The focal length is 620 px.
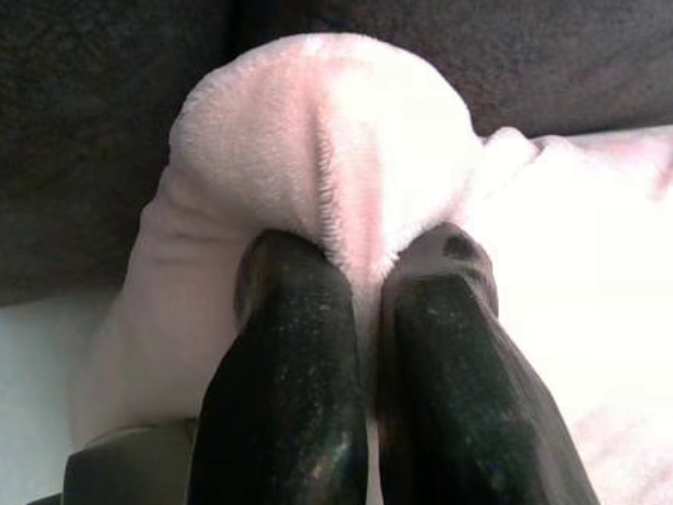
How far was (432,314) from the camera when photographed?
6.9 cm

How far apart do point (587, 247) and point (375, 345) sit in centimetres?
9.1

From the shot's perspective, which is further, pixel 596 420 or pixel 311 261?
pixel 596 420

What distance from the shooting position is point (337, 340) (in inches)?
2.56

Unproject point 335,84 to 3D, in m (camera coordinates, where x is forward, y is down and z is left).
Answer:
(0.083, -0.023, 0.000)

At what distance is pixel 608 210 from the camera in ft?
0.52

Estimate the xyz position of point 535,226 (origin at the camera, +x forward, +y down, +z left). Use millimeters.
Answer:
(140, -6, -45)

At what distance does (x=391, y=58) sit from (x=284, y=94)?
0.02 m

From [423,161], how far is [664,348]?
108mm

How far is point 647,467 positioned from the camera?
16.1cm

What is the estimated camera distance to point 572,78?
0.15m

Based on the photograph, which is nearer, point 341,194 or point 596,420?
point 341,194

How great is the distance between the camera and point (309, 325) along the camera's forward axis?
0.216 feet

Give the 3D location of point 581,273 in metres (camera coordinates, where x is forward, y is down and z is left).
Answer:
(0.146, 0.005, -0.057)

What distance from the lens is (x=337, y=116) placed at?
0.08m

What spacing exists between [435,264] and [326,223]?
0.01 metres

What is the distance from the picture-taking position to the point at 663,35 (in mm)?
150

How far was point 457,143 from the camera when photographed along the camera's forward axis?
0.09 metres

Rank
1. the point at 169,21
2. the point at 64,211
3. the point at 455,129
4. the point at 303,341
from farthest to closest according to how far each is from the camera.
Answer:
1. the point at 64,211
2. the point at 169,21
3. the point at 455,129
4. the point at 303,341

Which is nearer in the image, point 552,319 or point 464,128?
point 464,128

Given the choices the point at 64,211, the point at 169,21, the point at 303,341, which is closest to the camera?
the point at 303,341

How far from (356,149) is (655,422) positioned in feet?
0.40

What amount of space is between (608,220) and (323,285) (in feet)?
0.36
